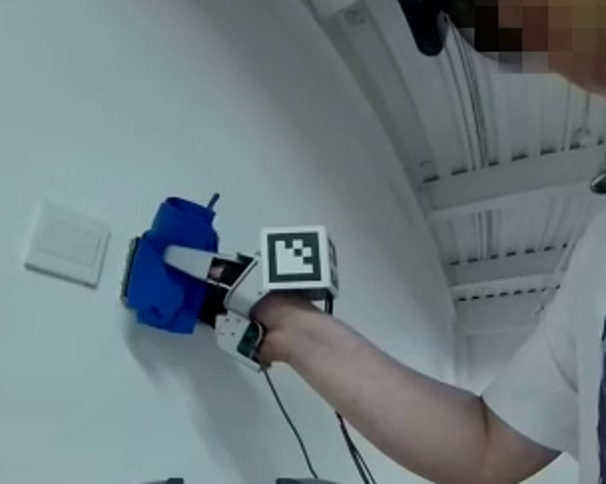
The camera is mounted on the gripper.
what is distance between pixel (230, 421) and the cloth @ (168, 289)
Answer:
~25.6 cm
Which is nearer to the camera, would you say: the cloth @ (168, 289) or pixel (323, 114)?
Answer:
The cloth @ (168, 289), it seems.
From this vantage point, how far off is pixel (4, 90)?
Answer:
Around 27.1 cm.
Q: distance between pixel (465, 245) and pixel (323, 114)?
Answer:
That's roughly 338.6 cm.
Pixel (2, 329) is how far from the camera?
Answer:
Depth: 19.9 cm.
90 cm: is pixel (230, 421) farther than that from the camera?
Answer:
no
